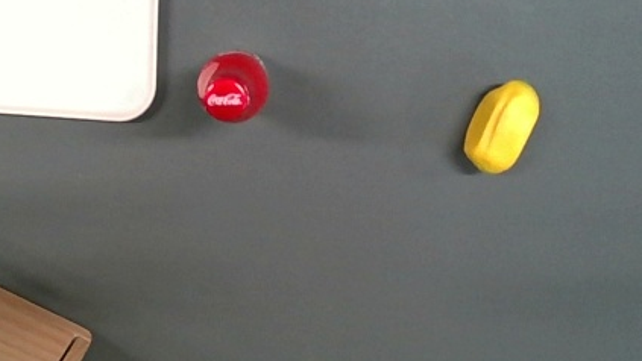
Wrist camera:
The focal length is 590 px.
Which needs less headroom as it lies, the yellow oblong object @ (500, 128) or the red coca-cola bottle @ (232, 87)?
the yellow oblong object
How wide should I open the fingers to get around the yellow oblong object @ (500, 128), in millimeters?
approximately 50 mm
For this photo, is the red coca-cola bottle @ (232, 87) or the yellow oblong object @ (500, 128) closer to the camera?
the red coca-cola bottle
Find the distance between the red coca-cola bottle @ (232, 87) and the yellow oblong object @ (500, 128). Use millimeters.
approximately 264 mm
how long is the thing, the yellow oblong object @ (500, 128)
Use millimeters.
approximately 80 mm
